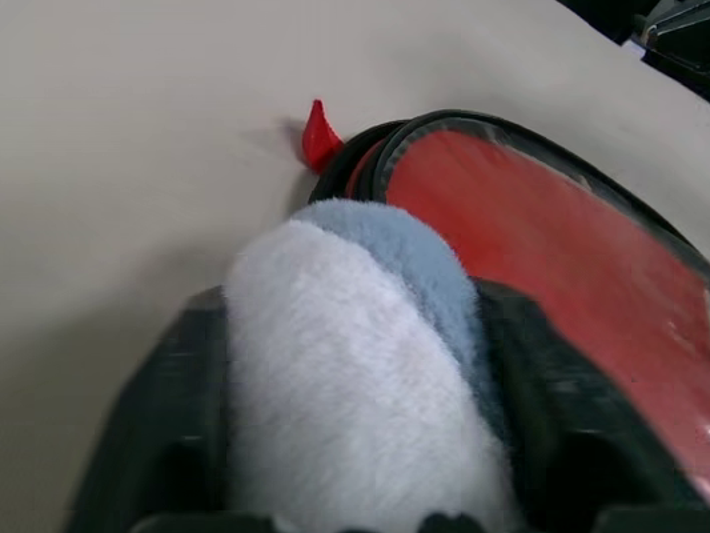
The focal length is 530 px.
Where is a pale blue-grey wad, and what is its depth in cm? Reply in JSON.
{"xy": [358, 367], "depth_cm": 6.8}
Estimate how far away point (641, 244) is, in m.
0.235
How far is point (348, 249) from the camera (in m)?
0.081
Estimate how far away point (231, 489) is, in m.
0.068
